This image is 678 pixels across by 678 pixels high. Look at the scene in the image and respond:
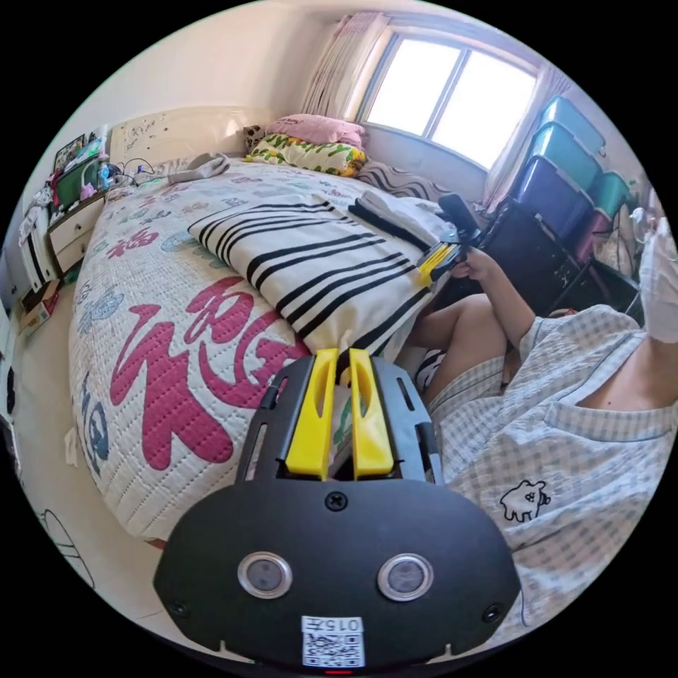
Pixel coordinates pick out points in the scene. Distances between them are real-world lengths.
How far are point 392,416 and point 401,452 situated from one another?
0.017 m

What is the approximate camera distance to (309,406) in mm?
83

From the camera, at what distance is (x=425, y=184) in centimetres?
101.7

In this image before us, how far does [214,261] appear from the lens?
218 millimetres

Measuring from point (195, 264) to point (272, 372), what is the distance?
20.1 cm

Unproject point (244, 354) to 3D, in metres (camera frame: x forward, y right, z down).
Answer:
(0.143, -0.076, 0.007)

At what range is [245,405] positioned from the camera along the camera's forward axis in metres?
0.119

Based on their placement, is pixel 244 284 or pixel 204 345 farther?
pixel 244 284

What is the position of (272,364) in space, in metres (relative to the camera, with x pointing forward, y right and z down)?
(0.147, -0.054, 0.014)

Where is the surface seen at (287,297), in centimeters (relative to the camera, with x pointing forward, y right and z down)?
(18.1, -5.3, -4.6)

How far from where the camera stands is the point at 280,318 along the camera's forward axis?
0.182 meters

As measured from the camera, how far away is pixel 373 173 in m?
1.141

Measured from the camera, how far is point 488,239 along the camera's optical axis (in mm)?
791

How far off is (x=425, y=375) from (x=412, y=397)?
0.683 m

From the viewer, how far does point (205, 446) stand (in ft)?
0.305

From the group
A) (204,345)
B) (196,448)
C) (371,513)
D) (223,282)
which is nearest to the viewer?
(371,513)

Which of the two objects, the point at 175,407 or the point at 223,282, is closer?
the point at 175,407

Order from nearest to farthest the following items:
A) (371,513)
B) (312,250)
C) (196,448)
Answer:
(371,513) → (196,448) → (312,250)

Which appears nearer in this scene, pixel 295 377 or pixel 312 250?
pixel 295 377

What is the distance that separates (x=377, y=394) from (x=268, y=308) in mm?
141

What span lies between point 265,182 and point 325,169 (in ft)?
2.725

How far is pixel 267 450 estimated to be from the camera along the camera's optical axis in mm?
64

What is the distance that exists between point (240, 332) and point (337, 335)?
0.276ft
